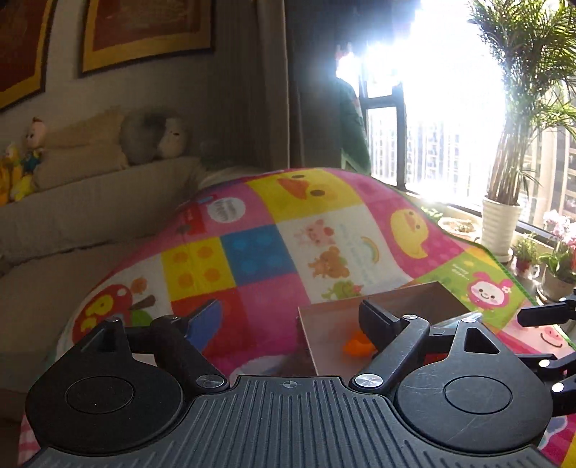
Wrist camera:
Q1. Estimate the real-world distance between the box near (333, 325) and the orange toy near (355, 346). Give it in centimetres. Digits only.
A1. 3.6

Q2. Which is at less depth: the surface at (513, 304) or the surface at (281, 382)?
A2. surface at (281, 382)

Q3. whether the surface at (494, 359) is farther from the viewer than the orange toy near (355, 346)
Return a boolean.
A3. false

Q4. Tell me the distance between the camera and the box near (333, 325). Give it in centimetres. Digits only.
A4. 30.0

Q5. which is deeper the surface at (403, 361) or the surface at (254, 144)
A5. surface at (254, 144)

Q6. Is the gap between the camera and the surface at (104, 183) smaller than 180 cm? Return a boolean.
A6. true

